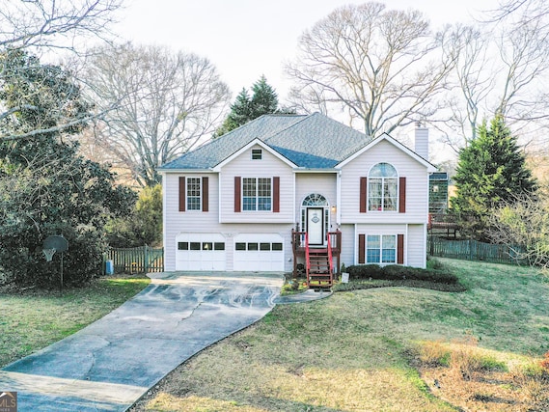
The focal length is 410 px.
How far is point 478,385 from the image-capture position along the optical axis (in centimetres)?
816

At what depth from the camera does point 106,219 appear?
17.0m

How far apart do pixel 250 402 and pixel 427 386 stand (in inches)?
141

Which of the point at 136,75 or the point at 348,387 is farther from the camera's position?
the point at 136,75

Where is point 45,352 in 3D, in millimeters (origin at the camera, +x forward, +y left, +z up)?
(8929, 5101, -3271)

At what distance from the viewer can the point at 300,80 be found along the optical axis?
34.3 m

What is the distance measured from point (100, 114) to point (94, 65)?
19303 mm

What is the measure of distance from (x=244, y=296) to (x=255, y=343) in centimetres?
442

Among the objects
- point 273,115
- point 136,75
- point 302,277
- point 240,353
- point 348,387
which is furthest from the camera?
point 136,75

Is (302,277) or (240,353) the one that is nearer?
(240,353)

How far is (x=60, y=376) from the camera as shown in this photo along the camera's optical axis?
775cm

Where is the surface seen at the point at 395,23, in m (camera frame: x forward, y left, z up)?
(31.05, -9.14, 13.84)

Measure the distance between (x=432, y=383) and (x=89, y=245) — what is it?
12698 mm

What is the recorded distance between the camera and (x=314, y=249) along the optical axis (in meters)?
18.4

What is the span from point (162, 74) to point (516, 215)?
2430 centimetres

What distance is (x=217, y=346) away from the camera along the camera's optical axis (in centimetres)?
962

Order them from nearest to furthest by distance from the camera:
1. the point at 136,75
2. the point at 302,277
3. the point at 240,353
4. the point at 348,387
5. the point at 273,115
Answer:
the point at 348,387 → the point at 240,353 → the point at 302,277 → the point at 273,115 → the point at 136,75

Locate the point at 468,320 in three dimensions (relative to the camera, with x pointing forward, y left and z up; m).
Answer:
(12.94, -6.10, -3.61)

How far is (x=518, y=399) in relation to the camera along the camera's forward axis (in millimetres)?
7644

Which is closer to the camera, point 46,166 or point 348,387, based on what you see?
point 348,387

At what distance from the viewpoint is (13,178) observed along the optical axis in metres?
11.6

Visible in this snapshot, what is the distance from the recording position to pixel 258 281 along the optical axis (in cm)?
1688

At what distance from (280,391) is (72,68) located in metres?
10.3
